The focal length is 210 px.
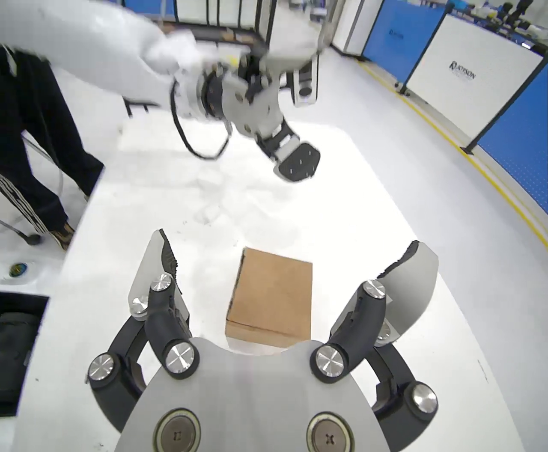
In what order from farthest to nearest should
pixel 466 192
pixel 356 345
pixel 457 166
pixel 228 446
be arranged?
pixel 457 166 → pixel 466 192 → pixel 356 345 → pixel 228 446

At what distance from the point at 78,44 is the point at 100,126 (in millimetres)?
1600

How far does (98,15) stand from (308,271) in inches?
14.86

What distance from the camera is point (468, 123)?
2.02 meters

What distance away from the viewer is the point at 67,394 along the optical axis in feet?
0.62

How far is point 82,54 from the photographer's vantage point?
0.23 metres

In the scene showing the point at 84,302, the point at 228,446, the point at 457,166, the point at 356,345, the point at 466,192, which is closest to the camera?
the point at 228,446

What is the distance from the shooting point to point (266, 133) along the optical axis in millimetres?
244

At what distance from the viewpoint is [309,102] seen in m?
0.29

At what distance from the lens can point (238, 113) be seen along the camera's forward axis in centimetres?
23.6

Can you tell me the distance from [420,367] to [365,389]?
89 millimetres

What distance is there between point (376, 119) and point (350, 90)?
0.70m

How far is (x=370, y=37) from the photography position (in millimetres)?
3048

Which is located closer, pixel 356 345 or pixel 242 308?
pixel 356 345

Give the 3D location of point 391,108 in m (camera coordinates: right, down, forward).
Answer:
(1.563, -1.357, 2.467)

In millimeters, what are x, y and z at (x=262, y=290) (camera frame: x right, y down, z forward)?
(-3, 73, 208)

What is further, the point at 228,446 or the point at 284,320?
the point at 284,320

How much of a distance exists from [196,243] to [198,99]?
0.20 metres

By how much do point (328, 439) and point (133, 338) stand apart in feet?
0.22

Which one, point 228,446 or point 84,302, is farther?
point 84,302

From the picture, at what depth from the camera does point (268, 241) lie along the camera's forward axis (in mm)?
341

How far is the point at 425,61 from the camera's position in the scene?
7.710 ft

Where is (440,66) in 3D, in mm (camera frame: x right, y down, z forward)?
(2046, -1752, 2195)
